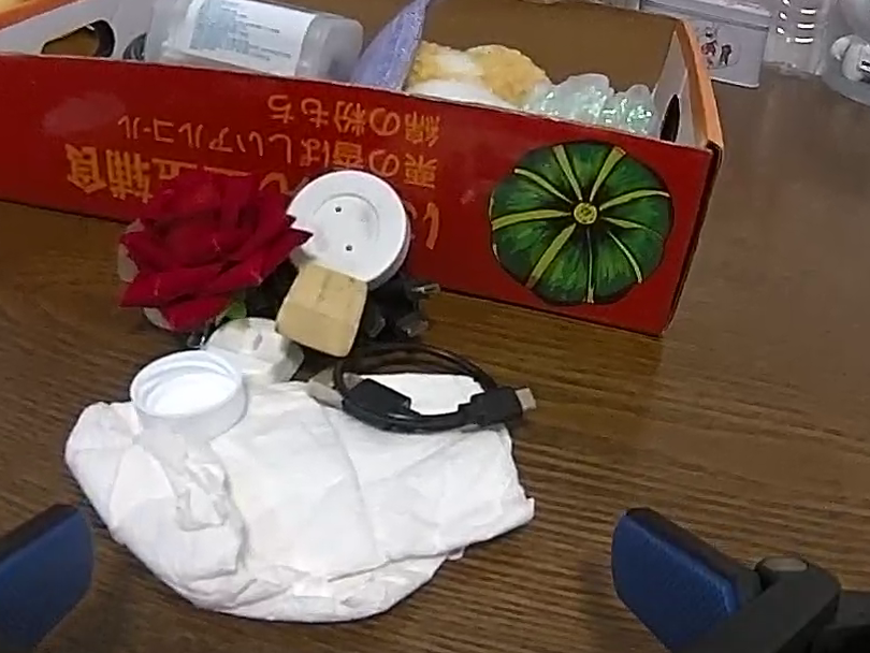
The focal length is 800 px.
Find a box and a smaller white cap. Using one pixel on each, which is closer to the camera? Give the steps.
Box: at (528, 211), depth ~ 25.0 cm
Smaller white cap: at (189, 394), depth ~ 20.4 cm
Comparison: 20.4 < 25.0
Closer to the camera: smaller white cap
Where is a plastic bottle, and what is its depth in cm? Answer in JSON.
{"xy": [194, 26], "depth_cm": 32.4}
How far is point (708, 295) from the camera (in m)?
0.288
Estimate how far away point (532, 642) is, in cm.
16.3
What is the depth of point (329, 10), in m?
0.461
